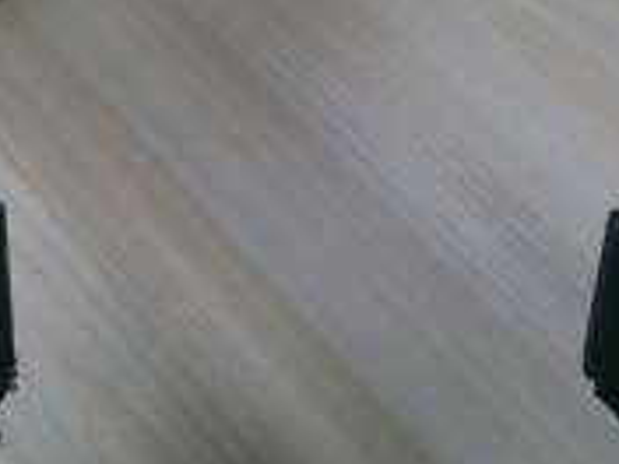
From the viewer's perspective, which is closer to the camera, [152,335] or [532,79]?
[152,335]

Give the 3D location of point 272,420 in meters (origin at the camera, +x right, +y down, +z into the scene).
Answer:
(-0.007, 0.033, 0.138)

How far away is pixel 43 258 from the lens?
0.477 ft

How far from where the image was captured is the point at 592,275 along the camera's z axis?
0.151 meters

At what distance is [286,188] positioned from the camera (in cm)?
15.3

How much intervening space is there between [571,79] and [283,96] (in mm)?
60

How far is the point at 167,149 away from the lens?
155 millimetres

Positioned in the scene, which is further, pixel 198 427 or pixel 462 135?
pixel 462 135

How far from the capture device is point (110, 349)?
0.140 m

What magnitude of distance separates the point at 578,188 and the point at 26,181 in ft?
0.362

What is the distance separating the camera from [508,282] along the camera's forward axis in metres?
0.149

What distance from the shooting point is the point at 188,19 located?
166 millimetres

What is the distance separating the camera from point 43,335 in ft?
0.461

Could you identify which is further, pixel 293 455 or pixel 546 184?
pixel 546 184

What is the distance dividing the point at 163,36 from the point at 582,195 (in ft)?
0.303

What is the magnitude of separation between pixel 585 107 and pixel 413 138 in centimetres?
3.6

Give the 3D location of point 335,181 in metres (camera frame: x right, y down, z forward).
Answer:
(0.005, -0.010, 0.154)

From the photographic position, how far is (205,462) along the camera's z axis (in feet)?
0.442

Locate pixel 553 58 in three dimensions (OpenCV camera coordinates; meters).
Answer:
(0.051, -0.037, 0.167)

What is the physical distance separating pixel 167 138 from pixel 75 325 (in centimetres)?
4.2
